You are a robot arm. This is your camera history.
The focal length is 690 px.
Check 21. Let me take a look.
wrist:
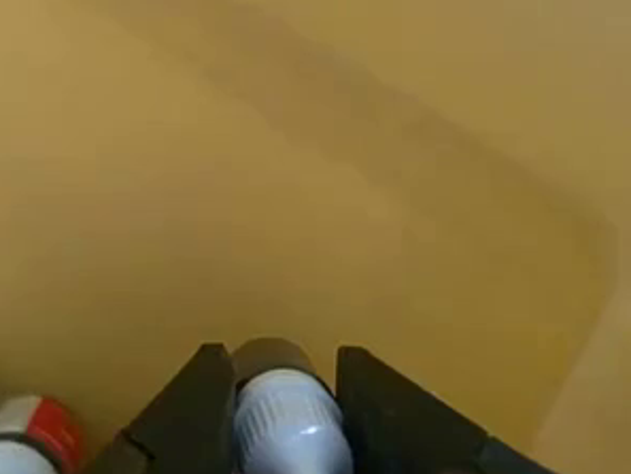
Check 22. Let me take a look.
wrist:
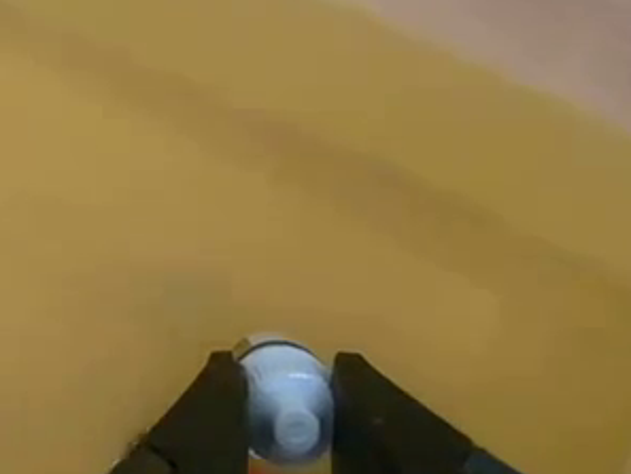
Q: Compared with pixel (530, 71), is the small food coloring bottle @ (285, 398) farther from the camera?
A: No
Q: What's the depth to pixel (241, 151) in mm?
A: 173
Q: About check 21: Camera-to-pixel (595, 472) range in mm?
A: 147
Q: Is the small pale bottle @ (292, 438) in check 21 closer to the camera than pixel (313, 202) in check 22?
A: Yes
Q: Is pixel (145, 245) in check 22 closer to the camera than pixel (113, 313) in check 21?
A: No
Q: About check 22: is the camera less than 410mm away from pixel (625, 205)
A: Yes
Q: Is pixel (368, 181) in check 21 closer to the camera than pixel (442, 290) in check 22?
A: Yes
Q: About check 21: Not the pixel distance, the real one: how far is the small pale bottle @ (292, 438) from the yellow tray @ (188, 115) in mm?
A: 67
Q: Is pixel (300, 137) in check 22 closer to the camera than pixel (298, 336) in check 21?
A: No
